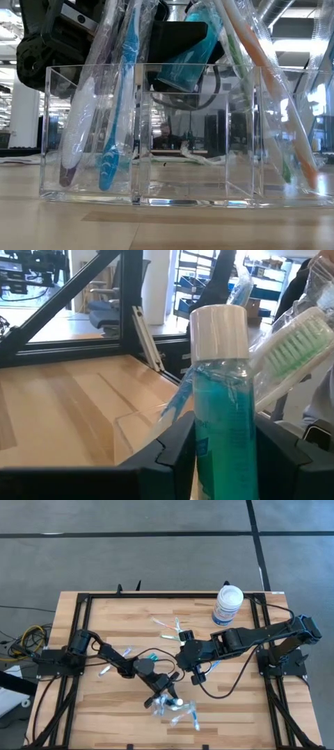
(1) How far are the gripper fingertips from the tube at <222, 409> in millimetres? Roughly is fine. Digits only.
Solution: 29
